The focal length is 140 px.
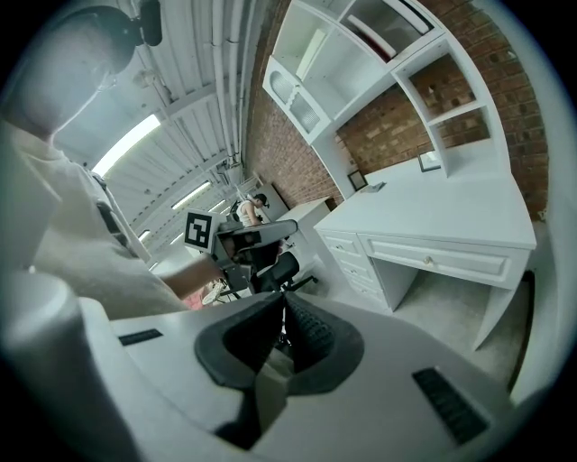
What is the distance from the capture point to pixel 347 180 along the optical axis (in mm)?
1033

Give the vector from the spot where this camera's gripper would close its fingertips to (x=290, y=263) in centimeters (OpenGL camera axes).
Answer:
(4.0, -29.9, -120.4)

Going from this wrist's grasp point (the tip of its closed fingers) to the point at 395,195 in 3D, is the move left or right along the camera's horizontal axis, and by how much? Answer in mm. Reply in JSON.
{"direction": "right", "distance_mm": 563}

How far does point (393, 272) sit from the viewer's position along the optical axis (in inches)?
26.71

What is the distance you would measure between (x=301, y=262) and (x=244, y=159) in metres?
3.161

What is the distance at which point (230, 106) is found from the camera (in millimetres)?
1505

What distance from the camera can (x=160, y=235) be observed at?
12.595ft

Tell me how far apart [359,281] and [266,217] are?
2380 millimetres

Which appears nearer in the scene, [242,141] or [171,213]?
[242,141]

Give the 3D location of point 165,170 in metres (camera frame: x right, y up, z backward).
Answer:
(-2.540, 1.188, -2.164)

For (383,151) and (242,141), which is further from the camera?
(242,141)

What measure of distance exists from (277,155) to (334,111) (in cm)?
155.2

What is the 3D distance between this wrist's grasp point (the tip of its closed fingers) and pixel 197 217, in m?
0.179

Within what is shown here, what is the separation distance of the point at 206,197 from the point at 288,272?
4601mm

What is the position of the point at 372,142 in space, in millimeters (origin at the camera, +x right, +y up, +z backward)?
(623, 626, -806)

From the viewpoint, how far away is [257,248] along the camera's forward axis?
0.254m

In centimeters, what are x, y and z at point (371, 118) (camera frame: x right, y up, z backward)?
(57.0, 73.8, -68.8)

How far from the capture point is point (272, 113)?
143.1cm

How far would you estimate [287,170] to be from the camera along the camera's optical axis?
212.5 centimetres

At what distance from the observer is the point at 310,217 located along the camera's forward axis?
1.582 metres

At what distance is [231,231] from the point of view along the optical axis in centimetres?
21.3

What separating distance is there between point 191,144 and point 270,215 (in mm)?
2173

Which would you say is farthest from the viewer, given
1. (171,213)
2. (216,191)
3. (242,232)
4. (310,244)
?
(216,191)

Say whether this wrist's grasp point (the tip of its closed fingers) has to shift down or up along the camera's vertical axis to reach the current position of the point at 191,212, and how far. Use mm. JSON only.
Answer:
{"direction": "up", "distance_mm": 79}

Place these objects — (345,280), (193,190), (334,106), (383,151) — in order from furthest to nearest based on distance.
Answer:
(193,190) → (345,280) → (383,151) → (334,106)

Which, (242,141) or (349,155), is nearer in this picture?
(349,155)

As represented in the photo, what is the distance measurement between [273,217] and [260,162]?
1255 millimetres
